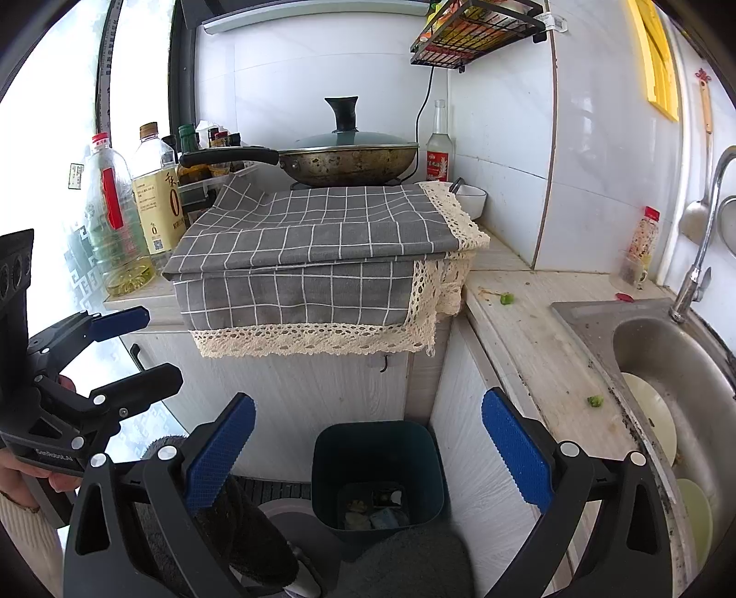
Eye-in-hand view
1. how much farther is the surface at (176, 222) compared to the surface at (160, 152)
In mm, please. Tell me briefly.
Roughly 76 millimetres.
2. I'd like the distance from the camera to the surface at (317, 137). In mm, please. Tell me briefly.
Maybe 499 millimetres.
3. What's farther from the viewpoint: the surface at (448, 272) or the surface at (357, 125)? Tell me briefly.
Looks like the surface at (357, 125).
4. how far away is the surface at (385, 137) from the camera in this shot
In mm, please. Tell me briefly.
I'd estimate 479 millimetres.
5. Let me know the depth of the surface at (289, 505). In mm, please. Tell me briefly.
The surface at (289, 505) sits about 688 millimetres away.
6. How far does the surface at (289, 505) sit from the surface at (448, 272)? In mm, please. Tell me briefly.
That's roughly 812 millimetres.
